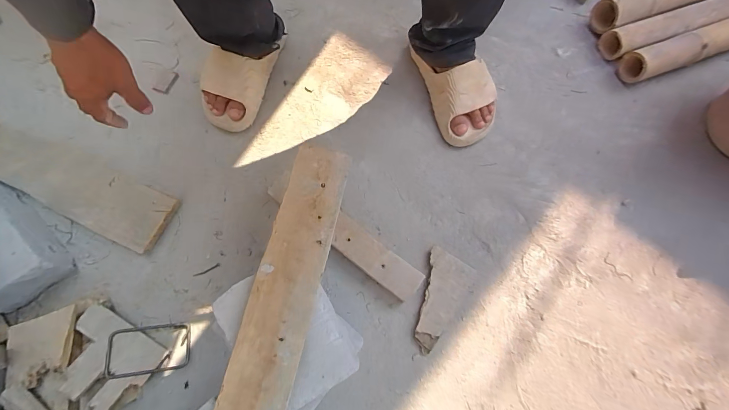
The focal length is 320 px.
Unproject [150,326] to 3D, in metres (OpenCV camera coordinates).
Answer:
(-0.372, 0.210, 0.552)

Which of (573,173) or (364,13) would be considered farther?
(364,13)

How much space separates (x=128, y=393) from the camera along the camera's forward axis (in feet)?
1.662

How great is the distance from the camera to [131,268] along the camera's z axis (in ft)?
1.951

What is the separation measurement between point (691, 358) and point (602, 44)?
2.075ft

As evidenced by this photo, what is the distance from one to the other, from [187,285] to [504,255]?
0.583 m

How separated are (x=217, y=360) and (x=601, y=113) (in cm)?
89.0

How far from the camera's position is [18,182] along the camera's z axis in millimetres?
604

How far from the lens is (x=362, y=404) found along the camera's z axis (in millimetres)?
526

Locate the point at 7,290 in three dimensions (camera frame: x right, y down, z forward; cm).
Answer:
(-56.6, 13.6, 50.5)

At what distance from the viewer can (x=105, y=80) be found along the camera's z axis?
0.404 m

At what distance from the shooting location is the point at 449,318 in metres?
0.554

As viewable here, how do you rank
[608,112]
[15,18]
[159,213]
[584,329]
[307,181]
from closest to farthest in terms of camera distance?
[307,181]
[584,329]
[159,213]
[608,112]
[15,18]

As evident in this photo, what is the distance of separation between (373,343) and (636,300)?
47.2 centimetres

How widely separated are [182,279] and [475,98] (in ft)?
2.155

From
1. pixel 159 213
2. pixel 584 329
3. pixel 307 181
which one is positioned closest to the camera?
pixel 307 181

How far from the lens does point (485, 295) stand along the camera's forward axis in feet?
1.871

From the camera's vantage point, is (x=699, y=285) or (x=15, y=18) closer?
(x=699, y=285)

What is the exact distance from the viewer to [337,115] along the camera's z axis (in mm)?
676

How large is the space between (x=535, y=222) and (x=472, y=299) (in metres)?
0.193

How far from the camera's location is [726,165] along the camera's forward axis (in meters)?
0.623

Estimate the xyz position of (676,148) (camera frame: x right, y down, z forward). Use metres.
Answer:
(0.684, -0.124, 0.698)

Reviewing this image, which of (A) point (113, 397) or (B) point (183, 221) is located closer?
(A) point (113, 397)
